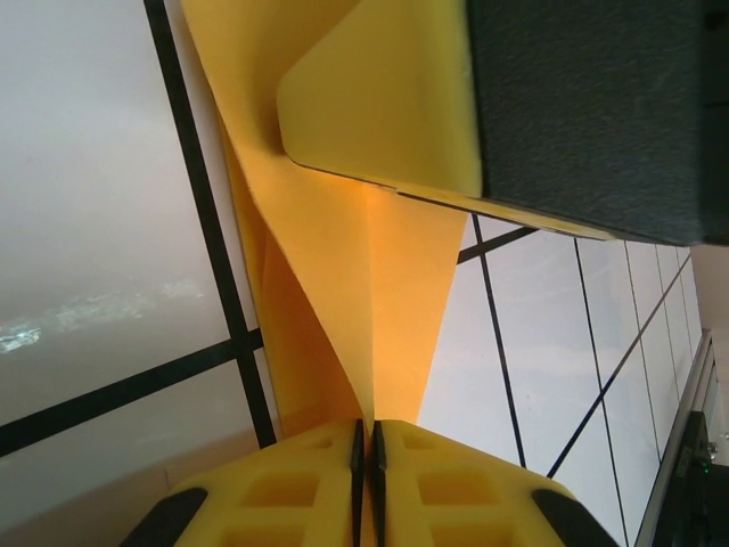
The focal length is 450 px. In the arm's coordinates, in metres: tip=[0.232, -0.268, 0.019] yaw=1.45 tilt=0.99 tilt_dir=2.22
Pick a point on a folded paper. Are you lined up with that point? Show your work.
Folded paper: at (342, 262)
Where the gripper would land if it went straight down: (329, 433)
Offset right in the image ≈ -0.004 m
Offset up in the image ≈ 0.038 m
Image right, in the arm's axes = (cos(yaw), sin(yaw)) = (cos(1.45), sin(1.45)) = (0.121, 0.993)
Image up, in the arm's axes = (-sin(yaw), cos(yaw)) = (-0.993, 0.121)
Move = offset right × image right + offset up × image up = -0.004 × (0.121, 0.993) + 0.038 × (-0.993, 0.121) = (-0.038, 0.001) m
Target = tip + move = (0.232, -0.268) + (-0.038, 0.001) = (0.194, -0.267) m
Length of the move = √((-0.038)² + 0.001²) = 0.038 m
Lined up (within 0.02 m)? 0.038 ≥ 0.02, so no
